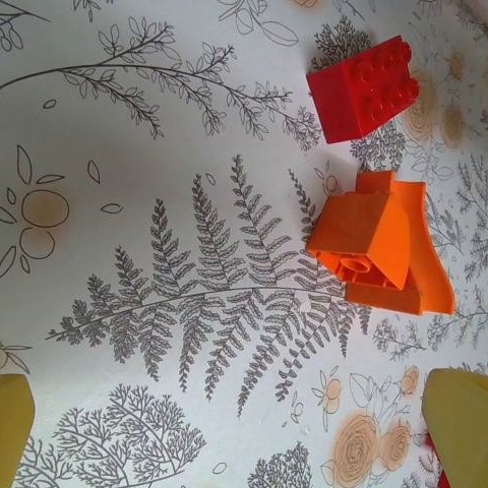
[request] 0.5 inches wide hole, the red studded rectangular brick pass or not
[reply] no
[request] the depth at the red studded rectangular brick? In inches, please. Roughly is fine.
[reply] roughly 6 inches
